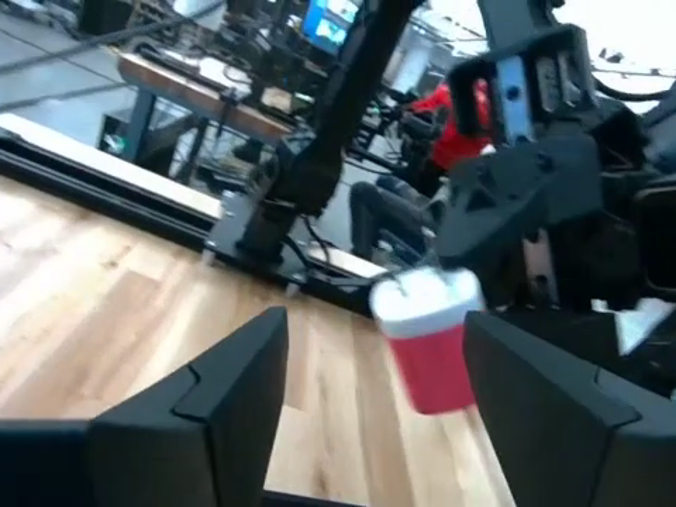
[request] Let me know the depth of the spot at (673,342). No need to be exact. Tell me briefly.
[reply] The spot at (673,342) appears at a camera distance of 67 cm.
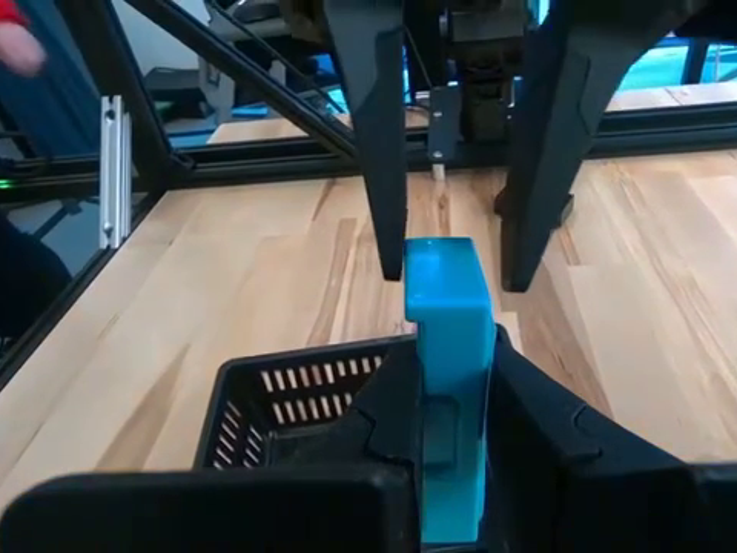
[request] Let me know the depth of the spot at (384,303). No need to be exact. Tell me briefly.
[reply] The spot at (384,303) appears at a camera distance of 37 cm.
